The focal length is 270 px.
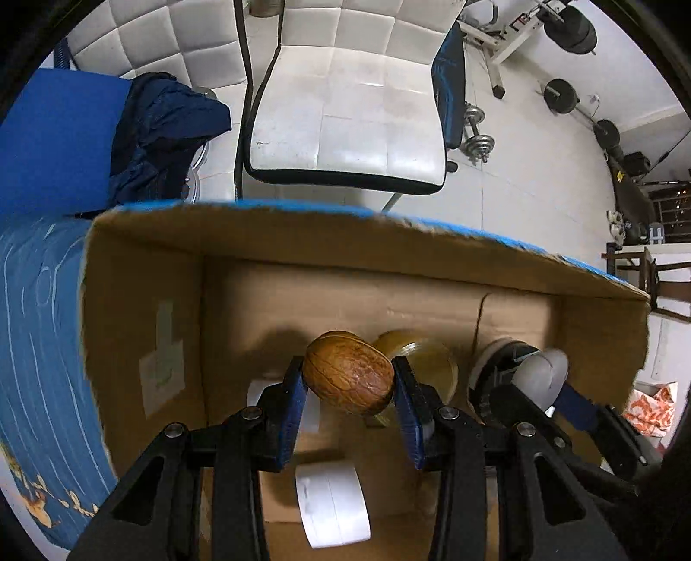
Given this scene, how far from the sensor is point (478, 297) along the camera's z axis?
185 millimetres

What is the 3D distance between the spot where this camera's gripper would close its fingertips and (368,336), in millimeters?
46

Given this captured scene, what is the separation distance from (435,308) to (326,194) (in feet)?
2.435

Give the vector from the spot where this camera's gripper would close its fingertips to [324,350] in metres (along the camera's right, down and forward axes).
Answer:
(-0.009, -0.012, -0.026)

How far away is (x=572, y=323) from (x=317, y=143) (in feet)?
1.654

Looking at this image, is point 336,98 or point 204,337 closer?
point 204,337

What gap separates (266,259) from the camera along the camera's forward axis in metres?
0.150

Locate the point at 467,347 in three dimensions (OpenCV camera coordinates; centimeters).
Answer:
(9.2, 4.3, 18.7)

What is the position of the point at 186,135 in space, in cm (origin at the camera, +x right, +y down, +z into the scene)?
(-30.4, -29.7, 36.8)

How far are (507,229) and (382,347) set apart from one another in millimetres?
1140

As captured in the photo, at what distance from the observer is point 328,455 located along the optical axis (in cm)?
17.6

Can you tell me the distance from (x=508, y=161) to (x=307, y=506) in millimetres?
1428

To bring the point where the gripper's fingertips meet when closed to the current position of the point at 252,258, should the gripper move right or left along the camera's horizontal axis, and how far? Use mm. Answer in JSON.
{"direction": "left", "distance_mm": 56}

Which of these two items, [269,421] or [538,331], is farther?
[538,331]

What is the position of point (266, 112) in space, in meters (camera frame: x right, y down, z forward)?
(-0.166, -0.369, 0.436)

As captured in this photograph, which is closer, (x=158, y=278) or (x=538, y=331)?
(x=158, y=278)

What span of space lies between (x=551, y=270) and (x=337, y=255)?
0.329ft

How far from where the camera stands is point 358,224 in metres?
0.066

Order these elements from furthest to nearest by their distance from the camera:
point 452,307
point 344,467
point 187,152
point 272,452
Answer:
point 187,152, point 452,307, point 344,467, point 272,452

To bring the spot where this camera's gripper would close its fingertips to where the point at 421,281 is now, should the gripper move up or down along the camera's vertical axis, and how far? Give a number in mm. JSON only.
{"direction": "up", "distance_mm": 42}

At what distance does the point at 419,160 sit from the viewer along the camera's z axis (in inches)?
19.13

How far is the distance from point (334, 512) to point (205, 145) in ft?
1.934

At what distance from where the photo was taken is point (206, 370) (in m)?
0.157

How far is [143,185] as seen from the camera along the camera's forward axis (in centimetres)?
35.2

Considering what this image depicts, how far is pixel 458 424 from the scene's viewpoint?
7.0 centimetres

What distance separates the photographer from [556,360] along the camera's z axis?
10.7 cm

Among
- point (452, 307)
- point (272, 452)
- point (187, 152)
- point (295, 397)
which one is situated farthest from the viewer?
point (187, 152)
